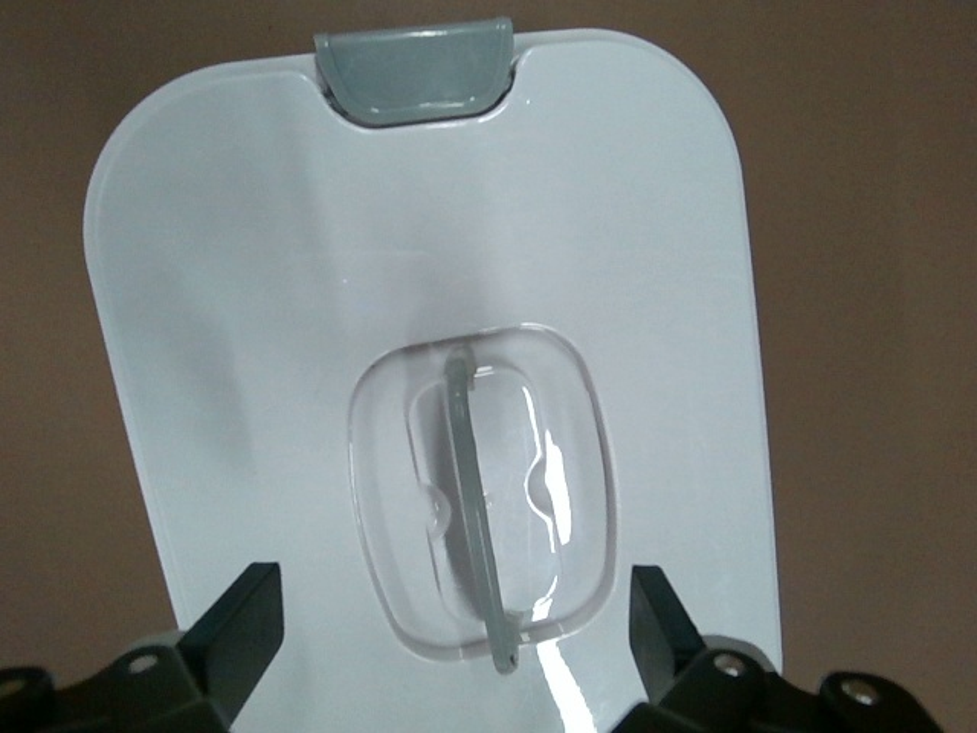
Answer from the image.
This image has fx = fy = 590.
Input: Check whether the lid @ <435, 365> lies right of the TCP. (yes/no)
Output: No.
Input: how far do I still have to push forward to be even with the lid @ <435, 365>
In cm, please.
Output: 5.8 centimetres.
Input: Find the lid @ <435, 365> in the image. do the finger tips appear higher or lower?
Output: Lower.
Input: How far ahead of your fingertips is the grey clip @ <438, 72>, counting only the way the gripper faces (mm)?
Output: 42 millimetres.
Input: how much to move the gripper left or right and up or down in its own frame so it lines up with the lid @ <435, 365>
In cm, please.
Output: 1.1 centimetres to the left, 6.0 centimetres up.
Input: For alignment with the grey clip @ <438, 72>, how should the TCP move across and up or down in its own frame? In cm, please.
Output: 0.8 centimetres to the left, 15.7 centimetres up.
